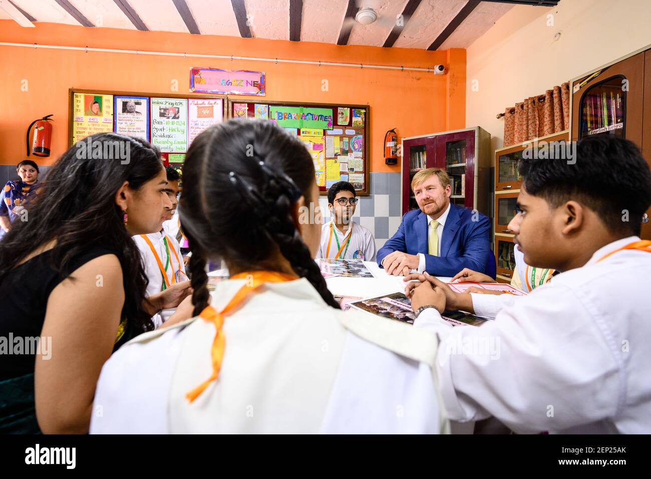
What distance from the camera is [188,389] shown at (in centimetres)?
51

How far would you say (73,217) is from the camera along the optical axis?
0.96m

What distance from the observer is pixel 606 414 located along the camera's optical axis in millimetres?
669

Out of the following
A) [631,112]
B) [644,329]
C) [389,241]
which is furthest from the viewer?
[389,241]

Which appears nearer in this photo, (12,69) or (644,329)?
(644,329)

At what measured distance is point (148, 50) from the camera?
404 cm

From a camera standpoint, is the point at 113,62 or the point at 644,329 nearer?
the point at 644,329

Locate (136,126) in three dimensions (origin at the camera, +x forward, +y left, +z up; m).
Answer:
(4.05, 2.29, 1.37)

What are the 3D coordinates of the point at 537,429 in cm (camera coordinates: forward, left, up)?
(70, -44, -40)

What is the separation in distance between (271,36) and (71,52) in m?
2.35

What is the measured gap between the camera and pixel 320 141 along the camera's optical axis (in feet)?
14.0

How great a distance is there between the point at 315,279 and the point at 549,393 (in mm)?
512

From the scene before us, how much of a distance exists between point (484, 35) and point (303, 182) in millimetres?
4556

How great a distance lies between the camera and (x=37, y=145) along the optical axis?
3.76 m

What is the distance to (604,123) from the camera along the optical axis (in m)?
2.24

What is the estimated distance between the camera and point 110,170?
3.36 feet

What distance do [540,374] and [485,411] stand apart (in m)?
0.17

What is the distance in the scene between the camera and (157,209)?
3.99 ft

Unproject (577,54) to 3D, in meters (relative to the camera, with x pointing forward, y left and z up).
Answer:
(2.95, -2.22, 1.63)

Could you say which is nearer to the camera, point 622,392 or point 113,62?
point 622,392

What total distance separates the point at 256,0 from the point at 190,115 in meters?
1.51

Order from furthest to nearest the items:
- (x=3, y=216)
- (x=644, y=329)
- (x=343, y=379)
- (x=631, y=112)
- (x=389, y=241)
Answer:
(x=3, y=216)
(x=389, y=241)
(x=631, y=112)
(x=644, y=329)
(x=343, y=379)

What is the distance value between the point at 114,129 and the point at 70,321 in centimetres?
408
